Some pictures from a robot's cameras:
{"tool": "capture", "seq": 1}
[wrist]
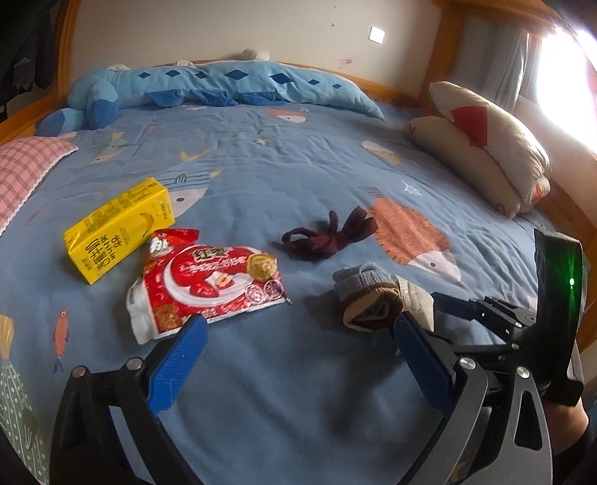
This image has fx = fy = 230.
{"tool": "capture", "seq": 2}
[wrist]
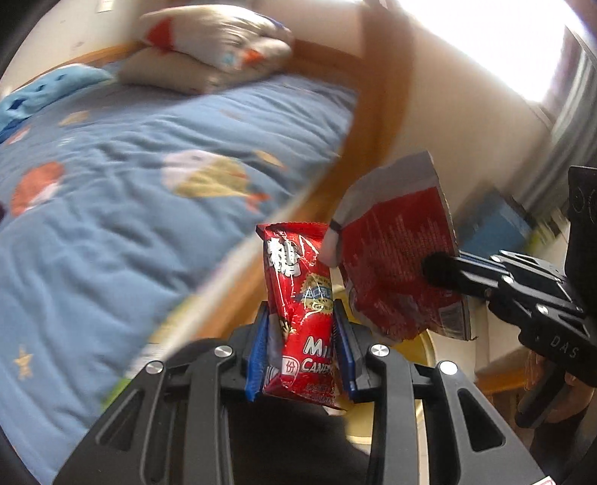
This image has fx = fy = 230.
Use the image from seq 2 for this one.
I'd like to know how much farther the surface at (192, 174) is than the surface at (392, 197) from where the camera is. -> 0.175 meters behind.
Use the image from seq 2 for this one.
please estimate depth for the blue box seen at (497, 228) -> The depth is 0.678 meters.
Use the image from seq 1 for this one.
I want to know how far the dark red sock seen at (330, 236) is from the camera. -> It's 0.254 meters away.
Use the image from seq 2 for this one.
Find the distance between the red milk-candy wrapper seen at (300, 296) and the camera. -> Close to 0.108 meters.
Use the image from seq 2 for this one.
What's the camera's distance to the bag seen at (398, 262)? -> I'd estimate 0.117 meters.
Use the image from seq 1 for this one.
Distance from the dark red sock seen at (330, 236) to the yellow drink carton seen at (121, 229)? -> About 0.217 meters, straight-line.
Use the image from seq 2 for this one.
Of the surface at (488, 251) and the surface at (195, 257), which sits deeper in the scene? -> The more distant is the surface at (488, 251).
